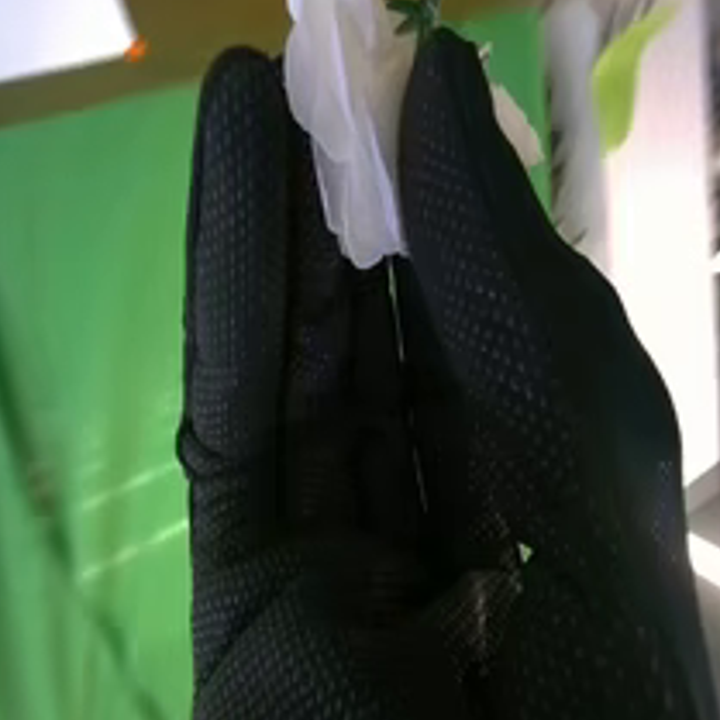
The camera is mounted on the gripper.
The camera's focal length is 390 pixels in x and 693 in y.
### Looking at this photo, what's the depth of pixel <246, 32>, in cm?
29.7 cm

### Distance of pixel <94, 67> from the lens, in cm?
27.1 cm

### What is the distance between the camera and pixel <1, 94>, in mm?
263 mm

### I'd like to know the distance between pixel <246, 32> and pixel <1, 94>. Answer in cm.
16.5 cm

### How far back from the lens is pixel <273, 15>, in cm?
29.0 cm

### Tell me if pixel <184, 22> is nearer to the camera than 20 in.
yep

